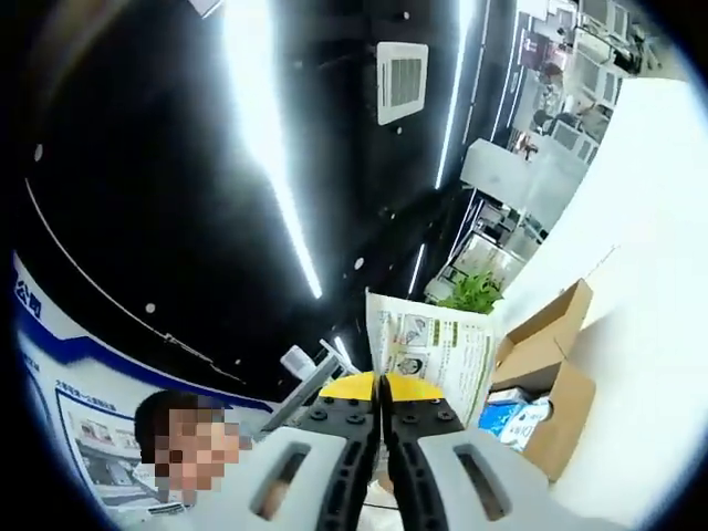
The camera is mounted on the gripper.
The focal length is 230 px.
Query: Check: pixel (311, 219) nearer than 550 cm to camera? Reply YES or NO.
Result: YES
Query: Find the depth of pixel (287, 330). Give it in centimetres. Roughly is fine.
Result: 293 cm
Query: Say the depth of pixel (284, 269). Give it in centimetres. Roughly is fine.
Result: 239 cm
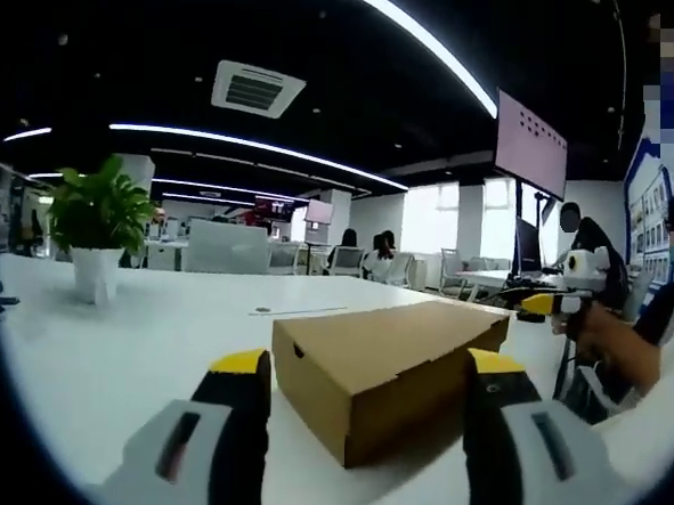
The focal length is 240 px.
Query: Check: pixel (343, 181) nearer than 900 cm to camera? Reply YES or NO.
Result: YES
Query: Find the depth of pixel (318, 115). Give it in centimetres. Roughly is fine.
Result: 302 cm
Query: Say the depth of pixel (498, 226). Give it in centimetres. Roughly is fine.
Result: 412 cm
